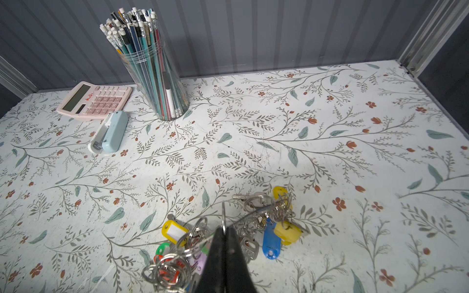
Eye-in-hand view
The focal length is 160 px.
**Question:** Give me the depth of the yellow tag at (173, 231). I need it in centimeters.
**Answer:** 24 centimeters

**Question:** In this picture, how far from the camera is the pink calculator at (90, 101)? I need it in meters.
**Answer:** 0.44 meters

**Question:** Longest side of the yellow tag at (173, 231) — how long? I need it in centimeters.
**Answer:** 3 centimeters

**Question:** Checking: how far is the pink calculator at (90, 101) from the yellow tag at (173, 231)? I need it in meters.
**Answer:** 0.41 meters

